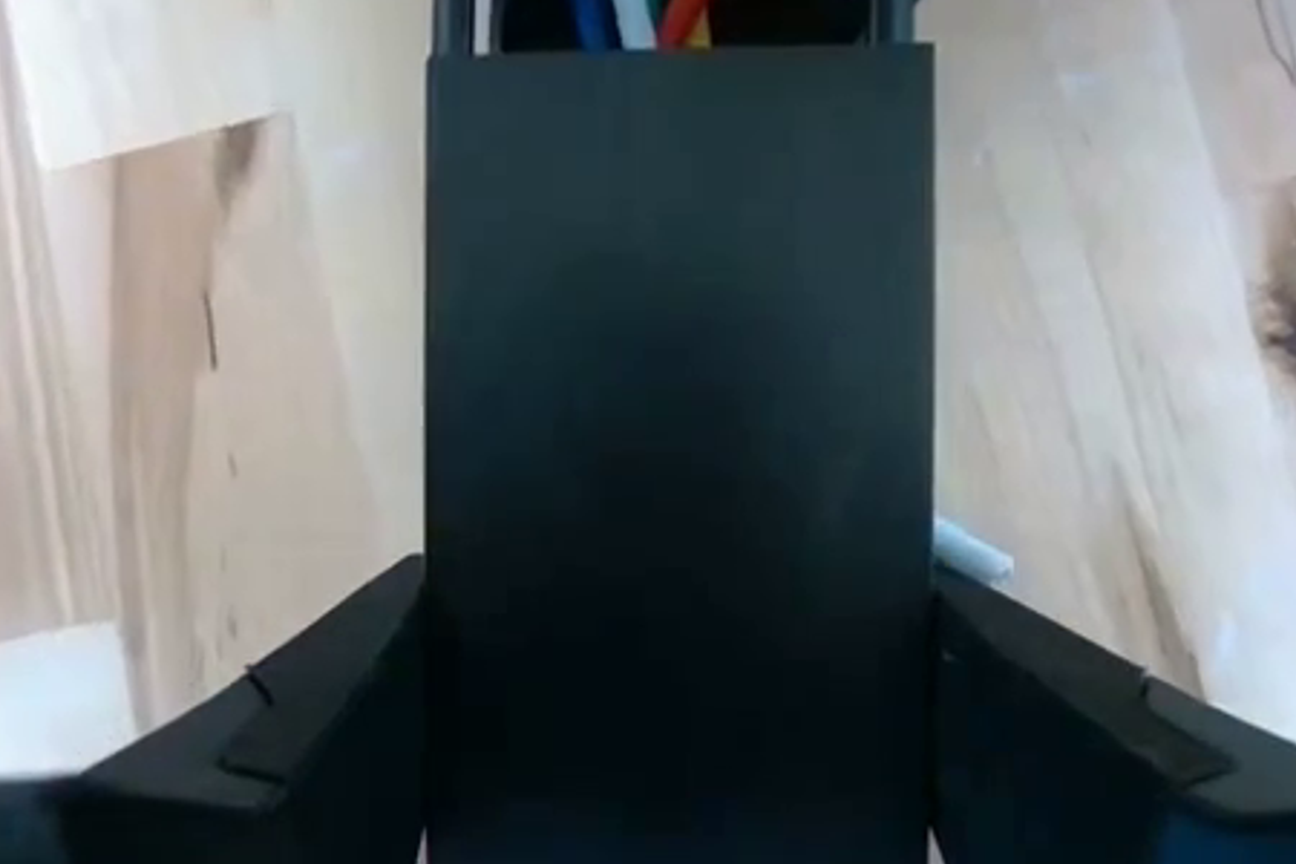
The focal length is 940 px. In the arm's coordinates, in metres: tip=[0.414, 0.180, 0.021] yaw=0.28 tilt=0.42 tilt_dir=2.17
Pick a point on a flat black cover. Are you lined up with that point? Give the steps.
Flat black cover: at (678, 470)
Going straight down, the gripper lands at: (685, 593)
Gap right in the picture ≈ 0.001 m
Gap up in the picture ≈ 0.014 m
Picture right, in the arm's axes = (cos(yaw), sin(yaw)) = (cos(0.28), sin(0.28)) = (0.961, 0.276)
Picture up, in the arm's axes = (-sin(yaw), cos(yaw)) = (-0.276, 0.961)
Move = gap right × picture right + gap up × picture up = 0.001 × (0.961, 0.276) + 0.014 × (-0.276, 0.961) = (-0.003, 0.014) m
Target = tip + move = (0.414, 0.180) + (-0.003, 0.014) = (0.411, 0.194) m
Distance to move = √((-0.003)² + 0.014²) = 0.014 m
Lined up (within 0.02 m)? 0.014 < 0.02, so yes
